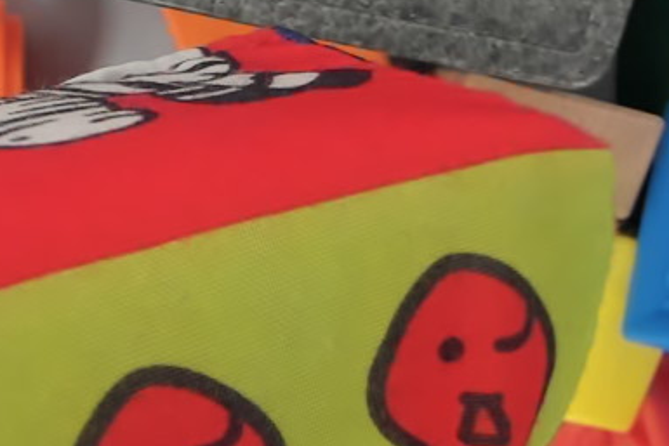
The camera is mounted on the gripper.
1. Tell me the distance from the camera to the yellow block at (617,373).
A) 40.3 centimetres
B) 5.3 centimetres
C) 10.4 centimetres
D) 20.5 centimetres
D
